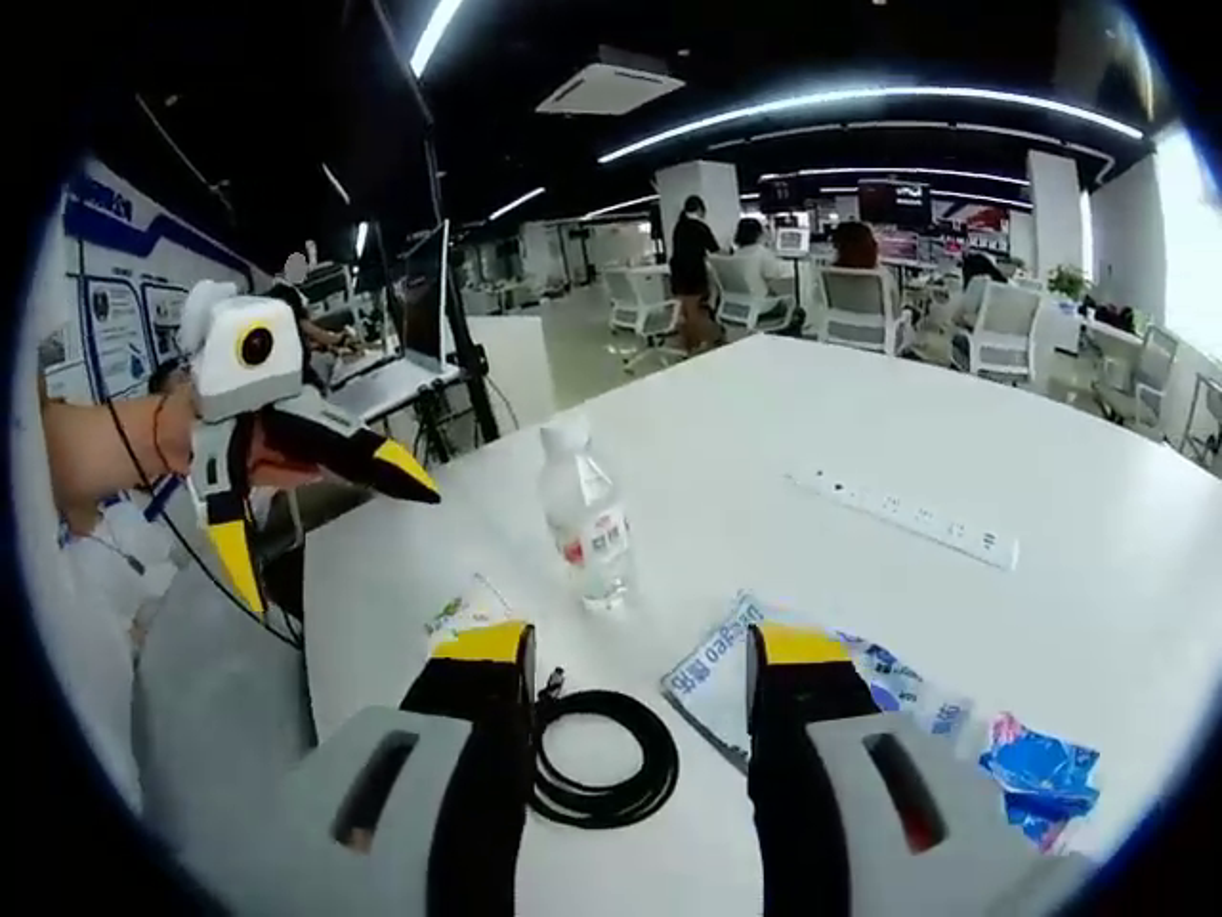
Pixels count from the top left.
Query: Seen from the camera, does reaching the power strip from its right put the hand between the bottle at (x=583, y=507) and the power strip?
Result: no
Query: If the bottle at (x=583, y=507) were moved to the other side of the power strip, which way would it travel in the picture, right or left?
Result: right
